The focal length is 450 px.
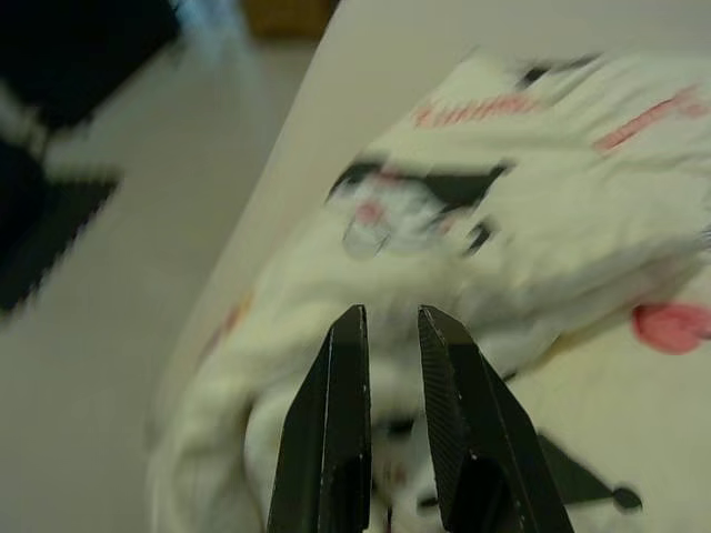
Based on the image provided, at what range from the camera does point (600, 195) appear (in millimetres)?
430

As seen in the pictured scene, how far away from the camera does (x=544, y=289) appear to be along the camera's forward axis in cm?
39.1

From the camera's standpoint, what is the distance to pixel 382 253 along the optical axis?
0.36 m

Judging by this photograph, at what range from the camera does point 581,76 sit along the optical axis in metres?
0.63

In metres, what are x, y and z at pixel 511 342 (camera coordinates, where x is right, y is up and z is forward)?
(0.131, -0.067, 0.404)

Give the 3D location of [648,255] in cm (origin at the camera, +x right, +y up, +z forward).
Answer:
(25.3, 1.1, 40.6)

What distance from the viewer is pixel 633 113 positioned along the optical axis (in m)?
0.58

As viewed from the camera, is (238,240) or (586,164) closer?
(586,164)

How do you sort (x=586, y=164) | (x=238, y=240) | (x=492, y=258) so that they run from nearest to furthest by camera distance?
(x=492, y=258) < (x=586, y=164) < (x=238, y=240)

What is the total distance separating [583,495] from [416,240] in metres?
0.23

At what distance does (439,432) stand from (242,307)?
0.28m

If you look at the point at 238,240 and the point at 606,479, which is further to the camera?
the point at 238,240

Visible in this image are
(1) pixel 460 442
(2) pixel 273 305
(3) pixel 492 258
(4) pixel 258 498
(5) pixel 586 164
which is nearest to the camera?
(1) pixel 460 442

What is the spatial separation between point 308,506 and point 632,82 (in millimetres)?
715

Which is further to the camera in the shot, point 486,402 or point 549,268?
point 549,268

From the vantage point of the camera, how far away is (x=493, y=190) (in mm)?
474

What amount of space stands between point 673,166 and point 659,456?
1.151 ft

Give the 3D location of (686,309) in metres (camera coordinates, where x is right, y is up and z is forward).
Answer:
(0.302, -0.038, 0.428)

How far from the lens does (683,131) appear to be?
555mm

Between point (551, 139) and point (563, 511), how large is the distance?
1.770ft

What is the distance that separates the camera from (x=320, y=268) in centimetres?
34.5

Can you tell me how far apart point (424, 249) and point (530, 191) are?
0.16m

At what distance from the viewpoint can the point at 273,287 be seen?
1.111 feet
